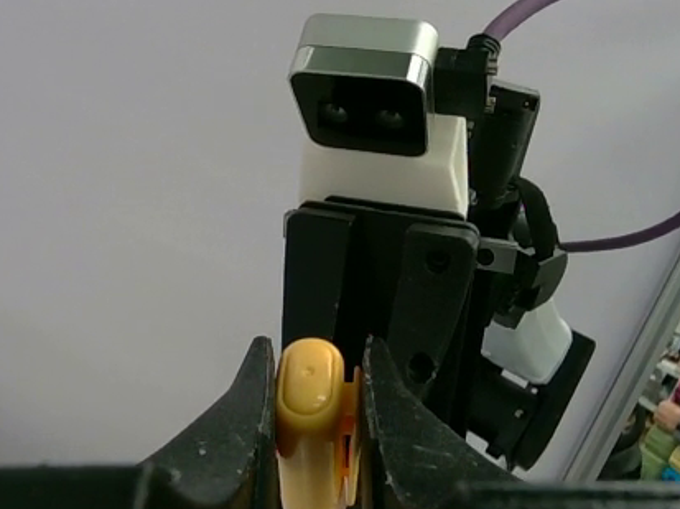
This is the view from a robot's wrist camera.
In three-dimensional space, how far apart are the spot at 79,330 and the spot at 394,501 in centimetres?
about 80.7 cm
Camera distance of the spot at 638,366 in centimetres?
about 75.6 cm
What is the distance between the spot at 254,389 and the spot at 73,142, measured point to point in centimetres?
about 75.7 cm
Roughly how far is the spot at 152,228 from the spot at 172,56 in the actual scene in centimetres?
about 20.7 cm
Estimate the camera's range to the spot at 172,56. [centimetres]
about 77.5 cm
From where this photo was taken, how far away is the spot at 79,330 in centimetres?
about 79.8 cm
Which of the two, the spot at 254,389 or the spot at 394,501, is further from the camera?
the spot at 254,389
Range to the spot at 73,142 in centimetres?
about 78.5 cm
